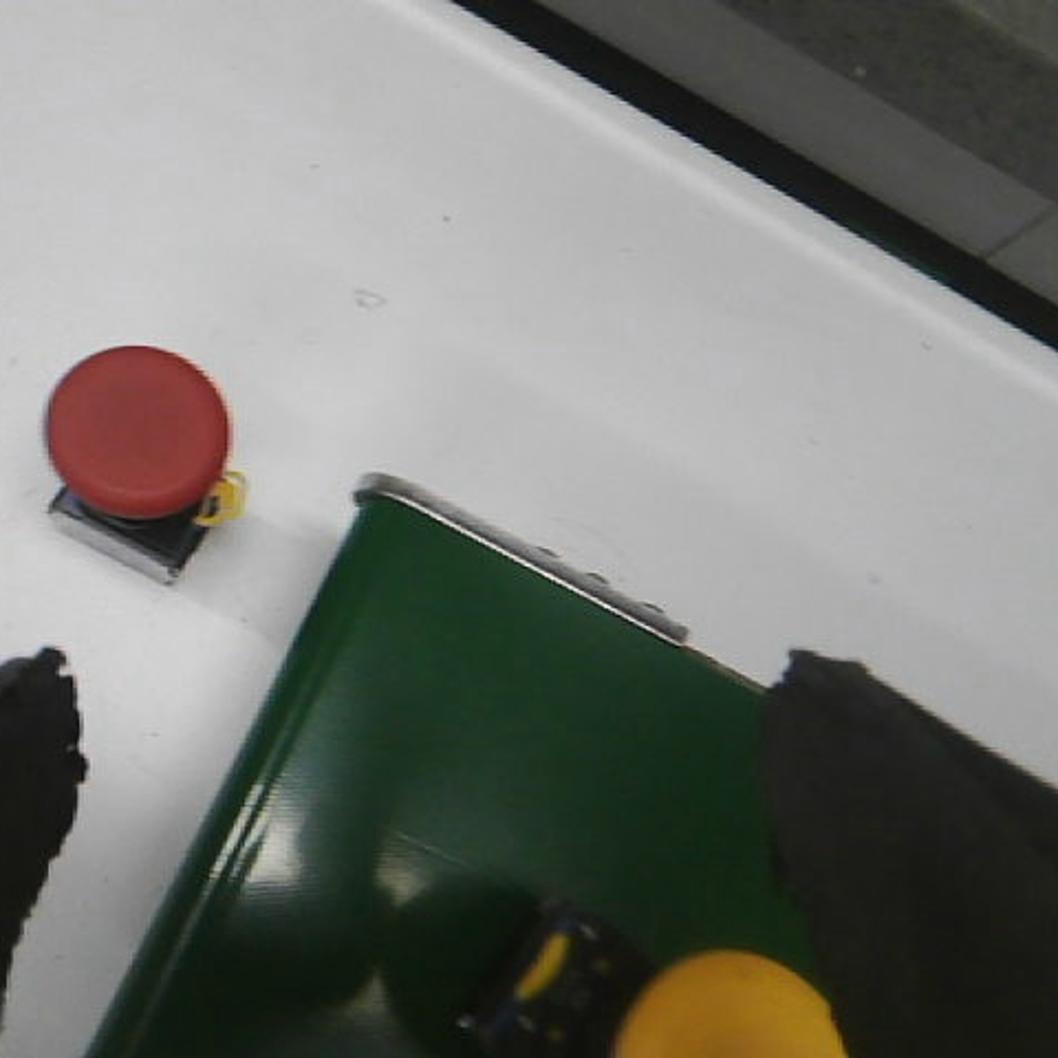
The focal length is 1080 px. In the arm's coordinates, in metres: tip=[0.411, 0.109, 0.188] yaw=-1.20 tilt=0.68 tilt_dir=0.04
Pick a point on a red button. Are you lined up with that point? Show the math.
Red button: at (139, 419)
Going straight down, the gripper lands at: (264, 794)
Offset right in the image ≈ -0.032 m
Offset up in the image ≈ 0.076 m
Image right, in the arm's axes = (cos(yaw), sin(yaw)) = (cos(-1.20), sin(-1.20)) = (0.362, -0.932)
Image up, in the arm's axes = (-sin(yaw), cos(yaw)) = (0.932, 0.362)
Move = offset right * image right + offset up * image up = -0.032 * (0.362, -0.932) + 0.076 * (0.932, 0.362) = (0.059, 0.057) m
Target = tip + move = (0.411, 0.109) + (0.059, 0.057) = (0.470, 0.166) m
Distance to move = sqrt(0.059^2 + 0.057^2) = 0.082 m
Lined up (within 0.02 m)? 0.082 >= 0.02, so no
